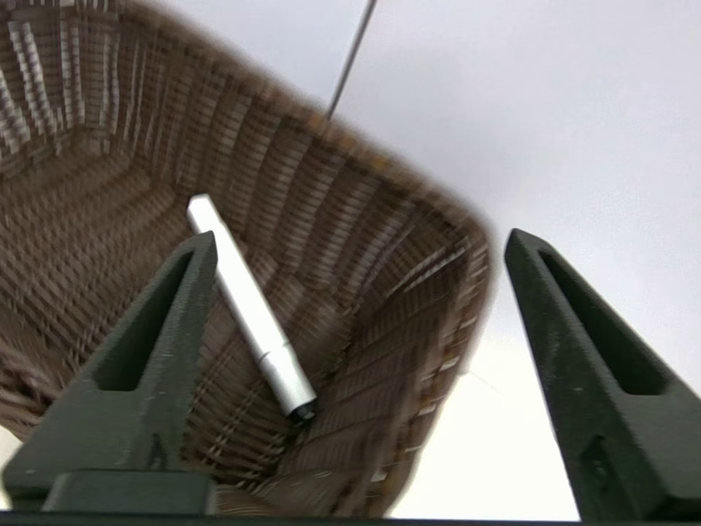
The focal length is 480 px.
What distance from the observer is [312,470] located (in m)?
0.189

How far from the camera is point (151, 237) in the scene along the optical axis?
0.941ft

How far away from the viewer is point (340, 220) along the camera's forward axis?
0.905 ft

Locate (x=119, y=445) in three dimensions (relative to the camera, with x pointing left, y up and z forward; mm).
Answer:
(31, -25, 62)

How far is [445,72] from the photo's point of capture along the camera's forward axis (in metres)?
0.220

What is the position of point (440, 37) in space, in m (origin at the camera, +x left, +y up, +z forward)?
(-0.039, 0.100, 0.213)

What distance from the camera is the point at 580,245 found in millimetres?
237

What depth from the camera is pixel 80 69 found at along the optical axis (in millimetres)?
280

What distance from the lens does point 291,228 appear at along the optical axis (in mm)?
290

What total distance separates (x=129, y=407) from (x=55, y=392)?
0.282ft

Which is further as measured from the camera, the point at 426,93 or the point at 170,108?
the point at 170,108

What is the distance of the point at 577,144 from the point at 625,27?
4.7 centimetres

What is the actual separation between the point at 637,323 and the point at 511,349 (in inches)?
2.77

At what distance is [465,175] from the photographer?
0.803 feet

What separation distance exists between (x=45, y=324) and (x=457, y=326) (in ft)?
0.678

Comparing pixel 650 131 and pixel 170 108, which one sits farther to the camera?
pixel 170 108

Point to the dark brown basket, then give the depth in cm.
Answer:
[30,220], 26.1 cm

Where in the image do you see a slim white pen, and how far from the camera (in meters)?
(249, 307), 0.260 meters

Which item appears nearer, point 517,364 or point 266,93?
point 266,93
